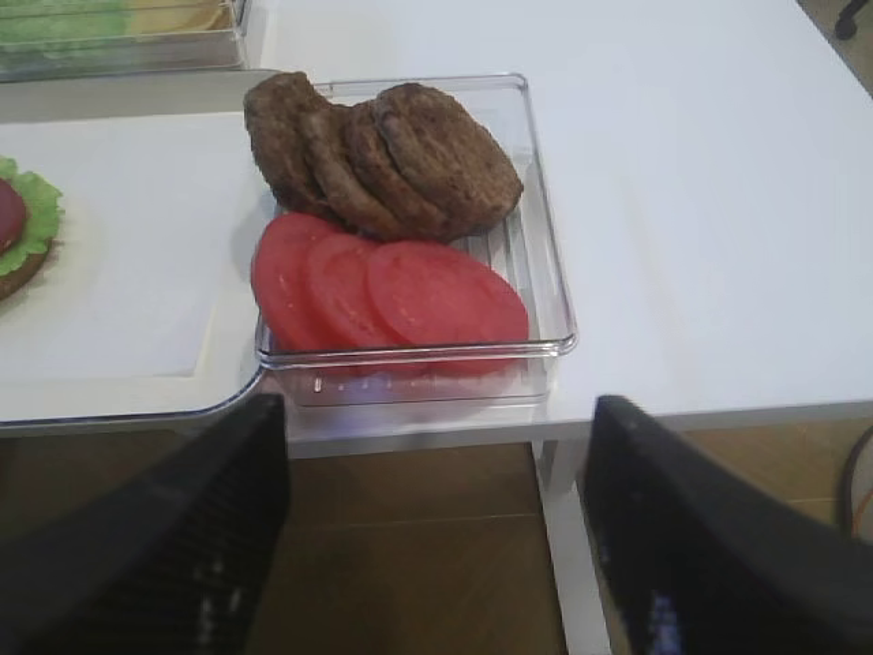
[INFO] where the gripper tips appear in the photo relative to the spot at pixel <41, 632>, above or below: above
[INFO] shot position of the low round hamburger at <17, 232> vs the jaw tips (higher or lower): higher
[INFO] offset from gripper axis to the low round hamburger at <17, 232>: left: 21.5 cm; down: 2.3 cm
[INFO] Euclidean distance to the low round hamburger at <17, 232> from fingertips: 31.5 cm
